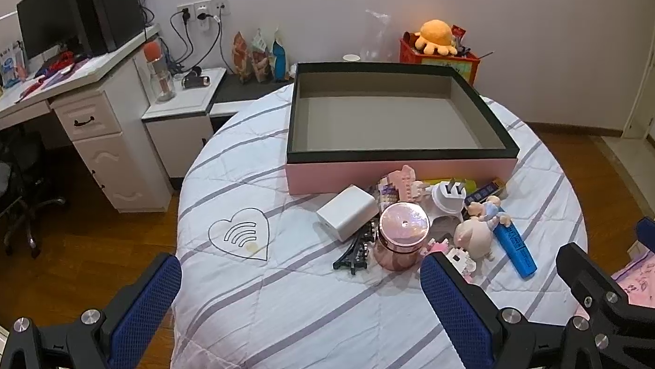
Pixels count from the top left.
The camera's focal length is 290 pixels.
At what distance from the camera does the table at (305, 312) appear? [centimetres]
22.6
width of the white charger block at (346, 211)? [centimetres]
5.5
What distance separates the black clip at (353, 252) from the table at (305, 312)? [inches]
2.8
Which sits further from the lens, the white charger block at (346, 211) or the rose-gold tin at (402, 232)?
white charger block
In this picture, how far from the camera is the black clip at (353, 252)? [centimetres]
25.9
